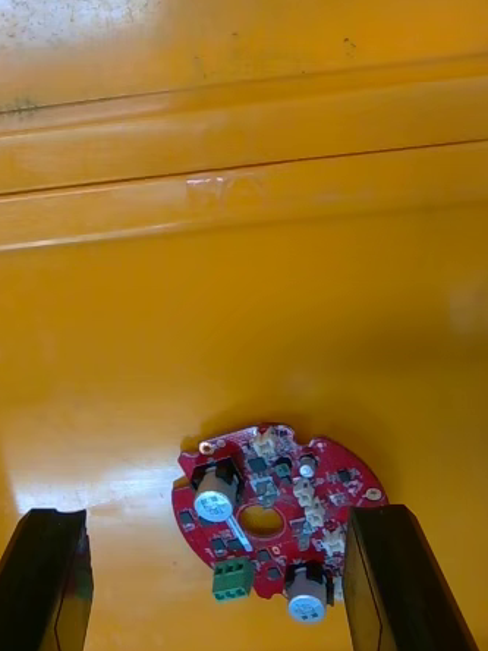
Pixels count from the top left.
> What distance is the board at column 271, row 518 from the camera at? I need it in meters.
0.259 m
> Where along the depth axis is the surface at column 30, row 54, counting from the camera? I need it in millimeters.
186 mm
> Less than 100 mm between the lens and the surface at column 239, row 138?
no
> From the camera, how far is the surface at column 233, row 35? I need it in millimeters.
185 mm
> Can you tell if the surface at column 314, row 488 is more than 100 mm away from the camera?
yes
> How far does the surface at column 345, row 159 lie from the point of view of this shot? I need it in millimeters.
139 mm
